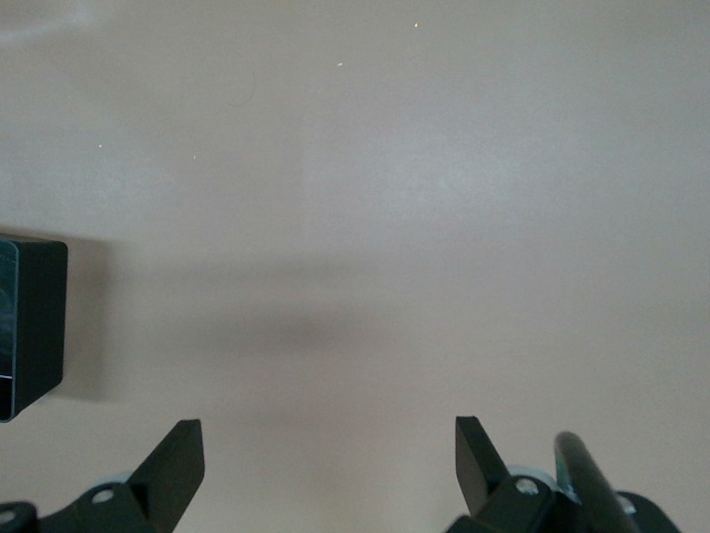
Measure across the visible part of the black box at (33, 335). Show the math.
True span: about 22.7 cm
Opposite edges: (33, 239), (33, 401)
Apparent span = 401 - 239 = 162 px
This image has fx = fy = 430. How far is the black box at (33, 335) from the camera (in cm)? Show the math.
Distance = focal length * true span / apparent span = 430 * 22.7 / 162 = 60.3 cm
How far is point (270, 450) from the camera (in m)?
0.659
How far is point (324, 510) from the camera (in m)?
0.668
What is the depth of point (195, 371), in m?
0.649
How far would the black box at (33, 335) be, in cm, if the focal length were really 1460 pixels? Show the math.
Distance = focal length * true span / apparent span = 1460 * 22.7 / 162 = 204.6 cm
